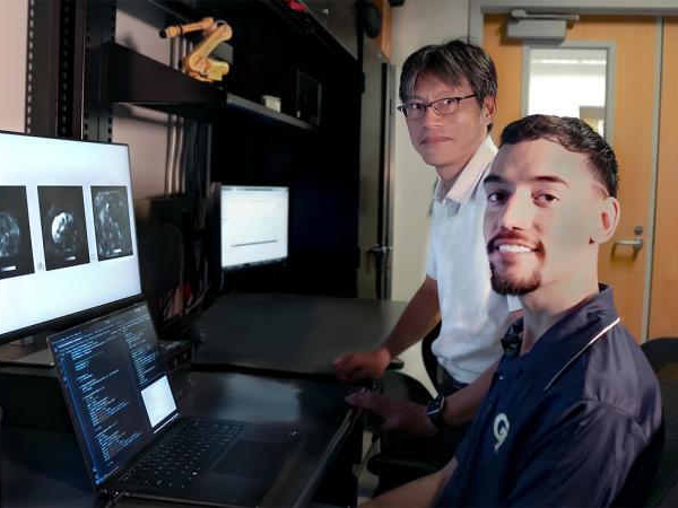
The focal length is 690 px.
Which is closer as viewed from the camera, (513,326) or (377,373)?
(513,326)

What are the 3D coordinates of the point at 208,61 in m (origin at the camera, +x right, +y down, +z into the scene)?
(-0.33, -0.49, 1.75)

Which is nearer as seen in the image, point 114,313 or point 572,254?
point 572,254

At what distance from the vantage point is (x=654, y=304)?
11.6 feet

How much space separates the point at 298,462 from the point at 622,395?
506mm

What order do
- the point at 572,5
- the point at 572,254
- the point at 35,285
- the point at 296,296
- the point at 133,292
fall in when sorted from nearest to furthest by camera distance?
the point at 572,254, the point at 35,285, the point at 133,292, the point at 296,296, the point at 572,5

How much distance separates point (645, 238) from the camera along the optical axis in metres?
3.51

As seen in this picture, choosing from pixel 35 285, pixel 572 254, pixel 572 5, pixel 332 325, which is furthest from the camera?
pixel 572 5

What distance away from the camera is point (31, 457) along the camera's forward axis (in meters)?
1.04

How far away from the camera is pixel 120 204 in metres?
1.27

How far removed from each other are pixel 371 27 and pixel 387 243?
1.01m

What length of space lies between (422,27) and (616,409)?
121 inches

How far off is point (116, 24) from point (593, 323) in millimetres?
1332

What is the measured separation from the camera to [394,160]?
3539 millimetres

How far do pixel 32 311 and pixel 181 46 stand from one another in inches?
49.1

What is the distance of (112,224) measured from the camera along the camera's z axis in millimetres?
1240

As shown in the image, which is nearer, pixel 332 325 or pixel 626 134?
pixel 332 325

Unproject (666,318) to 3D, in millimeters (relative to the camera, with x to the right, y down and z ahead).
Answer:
(1680, 334, 3534)

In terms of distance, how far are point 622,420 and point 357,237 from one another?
2.17 metres

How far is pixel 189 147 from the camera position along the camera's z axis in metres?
2.12

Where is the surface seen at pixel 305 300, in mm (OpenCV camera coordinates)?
(-114, 161, 2370)

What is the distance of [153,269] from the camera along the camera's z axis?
191 centimetres

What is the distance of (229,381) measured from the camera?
57.6 inches
